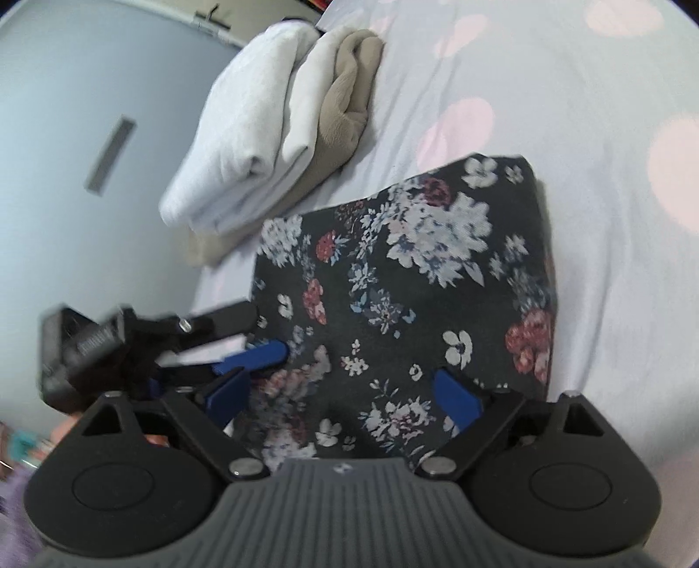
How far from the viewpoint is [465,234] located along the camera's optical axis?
154 mm

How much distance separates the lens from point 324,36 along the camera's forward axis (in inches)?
12.84

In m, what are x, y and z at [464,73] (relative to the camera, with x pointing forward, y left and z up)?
(0.227, -0.111, 0.209)

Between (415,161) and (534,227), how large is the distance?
14.3 centimetres

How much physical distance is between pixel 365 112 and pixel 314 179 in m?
0.097

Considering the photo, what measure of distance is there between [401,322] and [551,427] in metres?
0.116

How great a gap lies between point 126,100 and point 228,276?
1.496 m

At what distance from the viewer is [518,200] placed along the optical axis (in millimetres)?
141

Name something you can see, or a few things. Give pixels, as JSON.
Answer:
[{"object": "grey wall", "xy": [65, 131]}]

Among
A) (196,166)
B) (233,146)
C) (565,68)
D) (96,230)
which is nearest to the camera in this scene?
(565,68)

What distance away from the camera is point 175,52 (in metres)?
1.289

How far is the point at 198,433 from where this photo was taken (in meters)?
0.068

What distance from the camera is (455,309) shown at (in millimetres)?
156

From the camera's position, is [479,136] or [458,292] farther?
[479,136]

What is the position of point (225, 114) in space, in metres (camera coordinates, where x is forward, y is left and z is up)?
(0.329, 0.138, 0.227)

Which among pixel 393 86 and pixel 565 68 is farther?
pixel 393 86

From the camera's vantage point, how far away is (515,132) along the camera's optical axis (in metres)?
0.177

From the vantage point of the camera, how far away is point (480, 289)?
0.482ft
